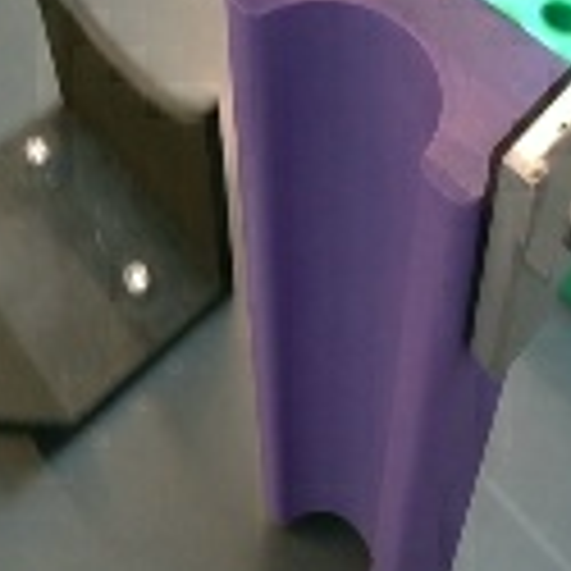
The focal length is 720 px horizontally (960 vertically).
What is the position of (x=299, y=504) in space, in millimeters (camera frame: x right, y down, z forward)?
(5, 55, 238)

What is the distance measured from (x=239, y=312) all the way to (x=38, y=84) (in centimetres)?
15.0

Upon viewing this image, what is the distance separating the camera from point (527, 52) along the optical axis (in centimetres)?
12.0

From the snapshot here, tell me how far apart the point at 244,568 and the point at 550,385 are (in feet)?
0.432

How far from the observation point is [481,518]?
0.249 metres

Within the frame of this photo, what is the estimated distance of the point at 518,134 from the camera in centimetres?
11.4

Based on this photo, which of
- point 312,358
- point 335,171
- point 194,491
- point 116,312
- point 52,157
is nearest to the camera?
point 335,171

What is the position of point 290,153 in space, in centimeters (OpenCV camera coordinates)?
(0.1, -2.1, 15.1)

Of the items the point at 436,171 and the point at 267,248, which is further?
the point at 267,248

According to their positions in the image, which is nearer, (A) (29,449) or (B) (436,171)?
(B) (436,171)

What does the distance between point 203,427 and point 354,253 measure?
12.6cm

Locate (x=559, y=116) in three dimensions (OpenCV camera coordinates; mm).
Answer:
(42, -20, 108)

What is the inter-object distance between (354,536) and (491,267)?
0.148 metres

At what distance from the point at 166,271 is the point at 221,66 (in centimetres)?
11.1

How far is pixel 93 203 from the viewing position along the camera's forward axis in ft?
1.044

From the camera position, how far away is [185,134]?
26.1 centimetres

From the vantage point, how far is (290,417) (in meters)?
0.206

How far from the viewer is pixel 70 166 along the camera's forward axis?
1.080 ft

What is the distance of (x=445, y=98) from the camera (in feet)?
0.383

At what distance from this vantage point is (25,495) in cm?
25.9

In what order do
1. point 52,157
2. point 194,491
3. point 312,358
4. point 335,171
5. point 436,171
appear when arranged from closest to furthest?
point 436,171 → point 335,171 → point 312,358 → point 194,491 → point 52,157

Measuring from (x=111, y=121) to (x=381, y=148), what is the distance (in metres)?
0.195

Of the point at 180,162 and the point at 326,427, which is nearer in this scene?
the point at 326,427
